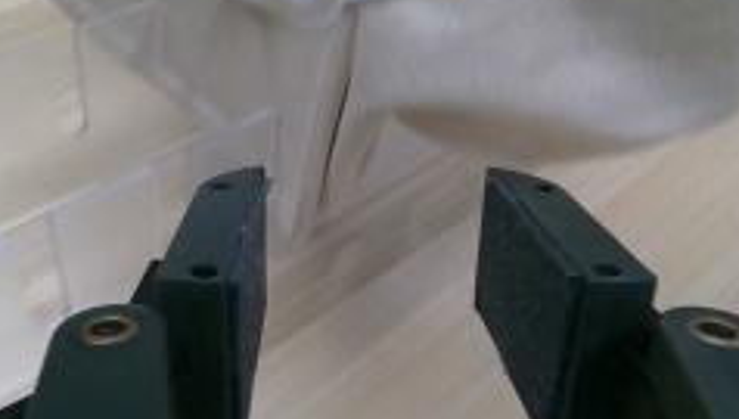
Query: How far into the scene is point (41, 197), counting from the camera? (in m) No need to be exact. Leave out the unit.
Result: 0.23
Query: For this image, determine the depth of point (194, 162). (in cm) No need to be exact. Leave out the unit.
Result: 18
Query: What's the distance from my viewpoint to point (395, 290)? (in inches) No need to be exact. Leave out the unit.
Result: 9
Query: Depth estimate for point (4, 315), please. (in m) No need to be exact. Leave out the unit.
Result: 0.16
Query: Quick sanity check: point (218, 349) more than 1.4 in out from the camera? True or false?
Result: true
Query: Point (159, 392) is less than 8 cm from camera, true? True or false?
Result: true
